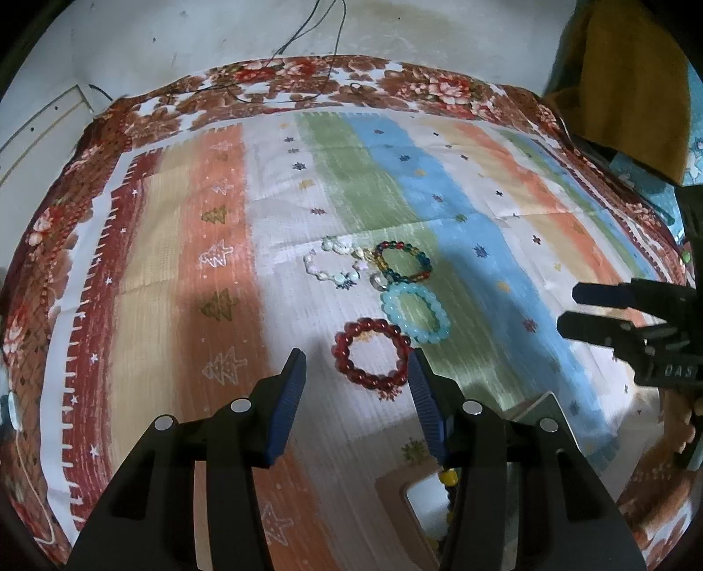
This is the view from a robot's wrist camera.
[request] Need depth of the point at (x=239, y=310) from the camera.
[A] 246 mm
[B] 134 mm
[C] 73 mm
[reply] A
[request] Measure the straight-line distance from the point at (x=273, y=223) to the point at (x=412, y=306).
[A] 375 mm
[B] 192 mm
[reply] B
[request] Depth comparison between the point at (x=210, y=406) and the point at (x=146, y=147): which is farther?
[A] the point at (x=210, y=406)
[B] the point at (x=146, y=147)
[reply] B
[request] For this image, determine the depth of the point at (x=273, y=223).
[A] 201 mm
[B] 314 mm
[C] 492 mm
[D] 770 mm
[reply] B
[request] Give me the depth of the point at (x=412, y=306).
[A] 129 mm
[B] 272 mm
[reply] B
[request] please estimate depth for the point at (x=474, y=276)
[A] 309 mm
[B] 547 mm
[C] 174 mm
[reply] A
